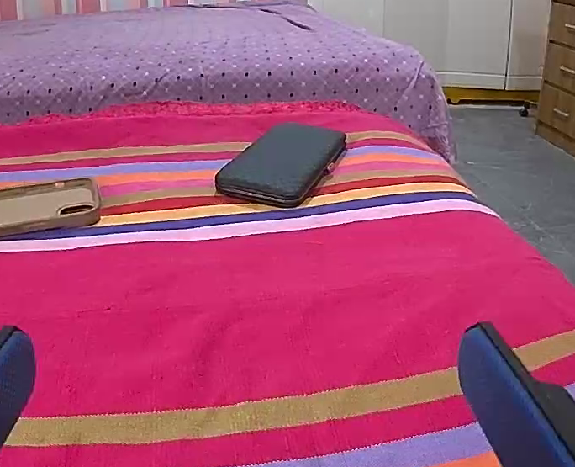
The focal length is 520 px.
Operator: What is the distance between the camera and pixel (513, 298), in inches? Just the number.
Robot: 12.3
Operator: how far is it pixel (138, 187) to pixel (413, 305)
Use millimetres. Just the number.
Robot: 261
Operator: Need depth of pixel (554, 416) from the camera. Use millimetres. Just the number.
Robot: 80
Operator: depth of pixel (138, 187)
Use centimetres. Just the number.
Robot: 44.3
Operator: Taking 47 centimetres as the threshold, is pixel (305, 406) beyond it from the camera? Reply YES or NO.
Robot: NO
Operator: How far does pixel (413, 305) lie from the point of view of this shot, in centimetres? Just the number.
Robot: 30.8
